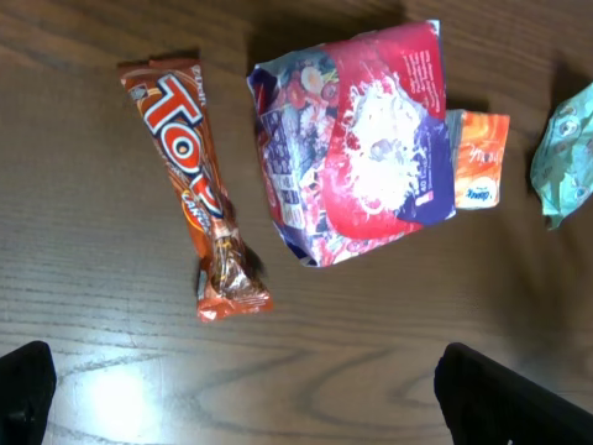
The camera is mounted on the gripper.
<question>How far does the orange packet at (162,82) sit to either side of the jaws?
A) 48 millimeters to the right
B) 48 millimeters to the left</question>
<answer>B</answer>
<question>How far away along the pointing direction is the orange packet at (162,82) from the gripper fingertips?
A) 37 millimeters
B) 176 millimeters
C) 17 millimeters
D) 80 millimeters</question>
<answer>B</answer>
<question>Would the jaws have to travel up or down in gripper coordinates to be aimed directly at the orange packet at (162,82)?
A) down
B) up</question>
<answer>B</answer>
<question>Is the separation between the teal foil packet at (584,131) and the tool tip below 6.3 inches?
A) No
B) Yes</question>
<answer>A</answer>
